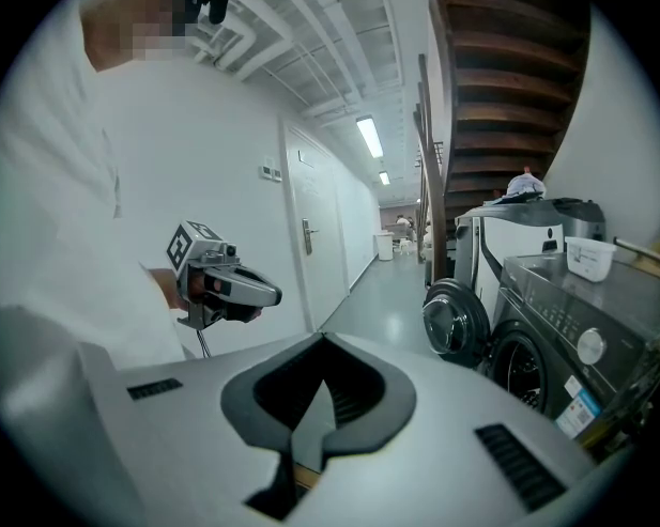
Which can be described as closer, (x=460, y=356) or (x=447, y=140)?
(x=460, y=356)

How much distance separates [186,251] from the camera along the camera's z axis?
0.169m

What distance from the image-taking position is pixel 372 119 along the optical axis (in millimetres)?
1480

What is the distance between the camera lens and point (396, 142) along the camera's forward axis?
8.473ft

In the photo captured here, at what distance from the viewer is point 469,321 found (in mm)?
586

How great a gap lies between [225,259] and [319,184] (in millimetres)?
1762

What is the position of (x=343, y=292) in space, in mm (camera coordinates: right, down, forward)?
(202, 420, 2313)

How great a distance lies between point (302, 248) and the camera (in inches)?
55.71

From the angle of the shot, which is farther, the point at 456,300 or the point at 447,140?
the point at 447,140

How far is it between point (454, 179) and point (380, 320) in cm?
180.5

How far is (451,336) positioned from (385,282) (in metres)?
2.310

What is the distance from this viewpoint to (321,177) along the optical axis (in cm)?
179.8

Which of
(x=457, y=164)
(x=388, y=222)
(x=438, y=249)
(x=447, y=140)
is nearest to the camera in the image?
(x=447, y=140)

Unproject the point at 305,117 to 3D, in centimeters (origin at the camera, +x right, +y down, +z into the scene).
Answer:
(-27.9, -168.5, 143.2)

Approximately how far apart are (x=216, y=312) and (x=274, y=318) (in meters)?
0.936

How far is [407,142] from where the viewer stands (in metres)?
2.486

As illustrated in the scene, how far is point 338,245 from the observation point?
217.8cm
